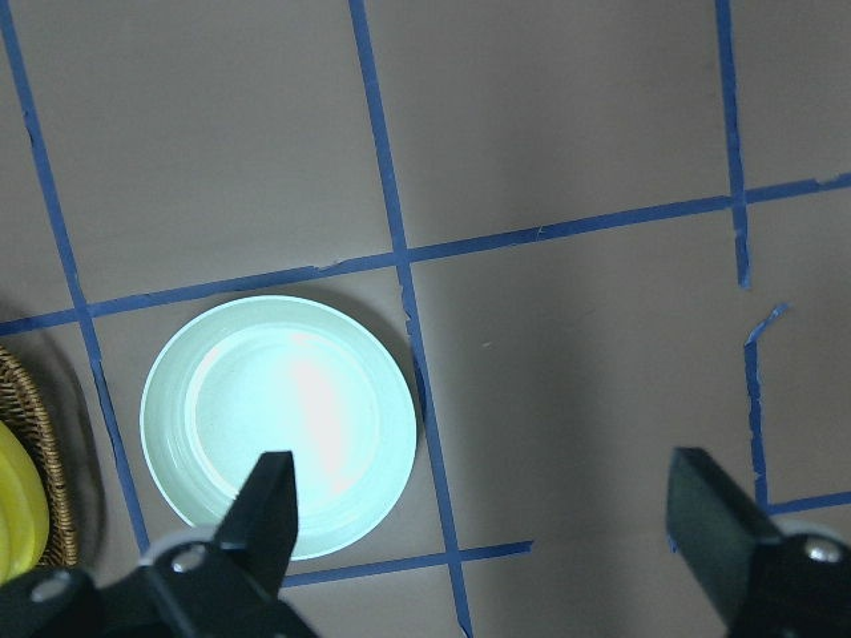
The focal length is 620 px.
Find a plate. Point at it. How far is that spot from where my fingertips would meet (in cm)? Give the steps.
Where the fingertips would meet: at (480, 467), depth ≈ 15.9 cm
Plate: at (267, 372), depth ≈ 45.6 cm
Ahead = object depth − fingertip depth = 45.6 − 15.9 = 29.7 cm
Right of the fingertips ≈ -13.5 cm
Down from the fingertips ≈ 0.3 cm
Distance = √(ahead² + right² + down²) = √(29.7² + (-13.5)² + 0.3²) = 32.6 cm
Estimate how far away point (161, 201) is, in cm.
43.9
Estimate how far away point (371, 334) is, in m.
0.429
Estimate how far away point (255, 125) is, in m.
0.428
